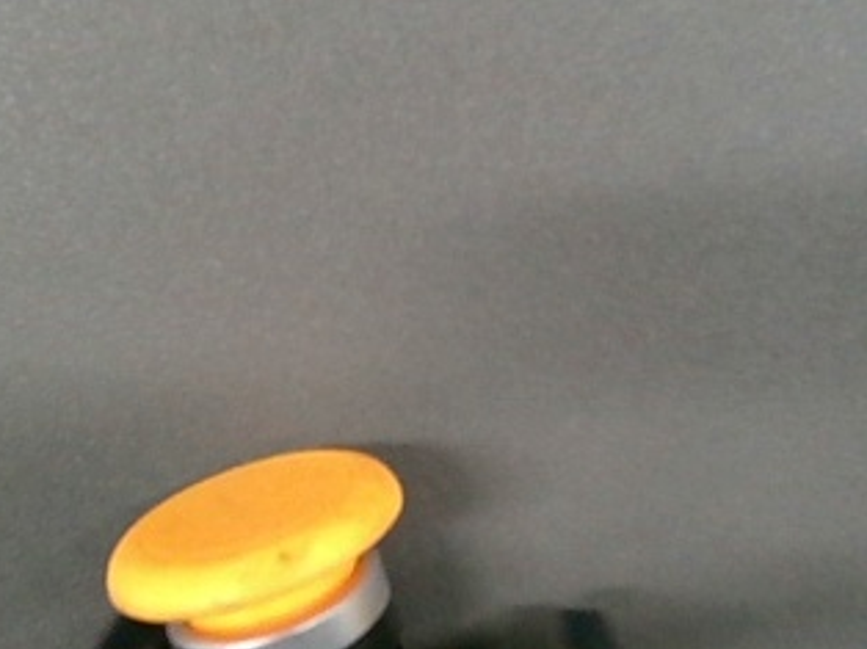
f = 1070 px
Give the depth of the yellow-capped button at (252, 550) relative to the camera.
0.137 m
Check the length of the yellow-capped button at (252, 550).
0.040 m
